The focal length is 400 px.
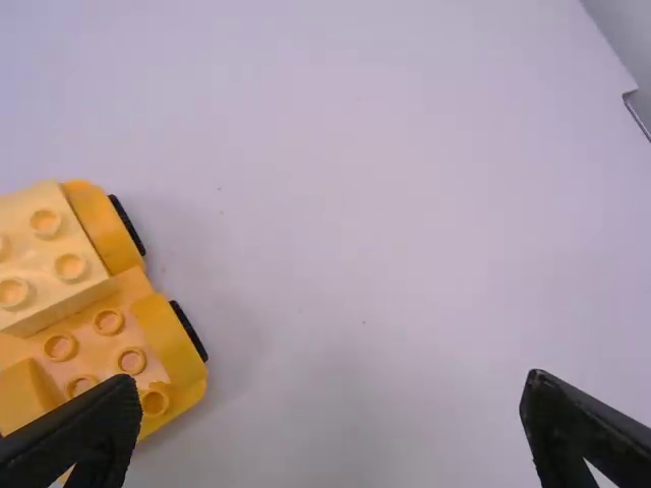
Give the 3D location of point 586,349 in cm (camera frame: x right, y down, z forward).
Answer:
(14.2, 5.5, 21.6)

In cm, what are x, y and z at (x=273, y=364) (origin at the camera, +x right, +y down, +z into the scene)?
(-2.3, 4.9, 16.7)

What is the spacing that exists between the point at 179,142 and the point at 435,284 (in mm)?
143

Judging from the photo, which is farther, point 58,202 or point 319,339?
point 319,339

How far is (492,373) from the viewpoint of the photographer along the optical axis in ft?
0.640

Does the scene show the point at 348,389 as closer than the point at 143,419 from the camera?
No

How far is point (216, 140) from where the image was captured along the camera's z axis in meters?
0.193

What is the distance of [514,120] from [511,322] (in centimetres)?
13.6

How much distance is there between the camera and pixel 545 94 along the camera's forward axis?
0.279 metres

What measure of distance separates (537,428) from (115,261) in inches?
5.33

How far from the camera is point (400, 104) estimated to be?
0.771ft

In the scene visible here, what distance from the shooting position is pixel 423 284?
20.0 centimetres

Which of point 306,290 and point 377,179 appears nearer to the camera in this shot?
point 306,290

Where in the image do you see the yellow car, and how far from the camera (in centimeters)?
(86, 310), 13.2 centimeters

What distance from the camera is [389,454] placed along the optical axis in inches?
6.64

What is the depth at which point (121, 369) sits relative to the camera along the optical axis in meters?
0.128

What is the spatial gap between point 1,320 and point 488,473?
0.641 feet

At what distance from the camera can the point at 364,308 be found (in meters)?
0.187
